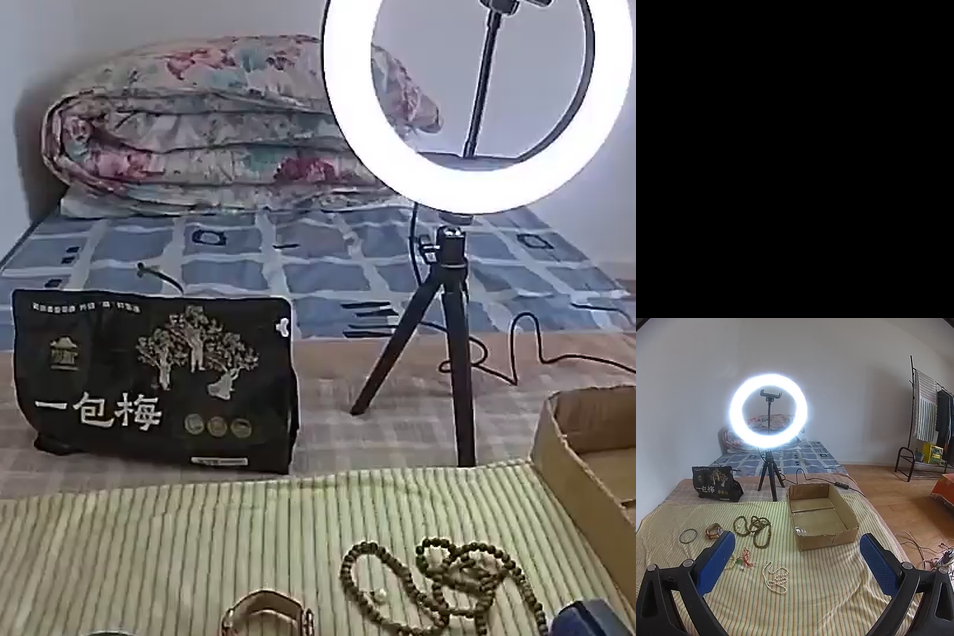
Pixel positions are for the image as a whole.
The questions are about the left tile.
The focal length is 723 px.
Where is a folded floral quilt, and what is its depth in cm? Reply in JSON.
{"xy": [194, 124], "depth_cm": 126.2}
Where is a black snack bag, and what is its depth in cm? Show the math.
Location: (159, 382)
Edges: (153, 461), (158, 296)
Span in the image = sqrt((158 - 153)^2 + (461 - 296)^2) = 165 px
Real span: about 13.9 cm
Distance = focal length * real span / span in the image = 723 * 13.9 / 165 = 60.9 cm
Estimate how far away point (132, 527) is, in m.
0.527
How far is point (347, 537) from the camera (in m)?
0.516
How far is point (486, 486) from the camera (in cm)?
56.4
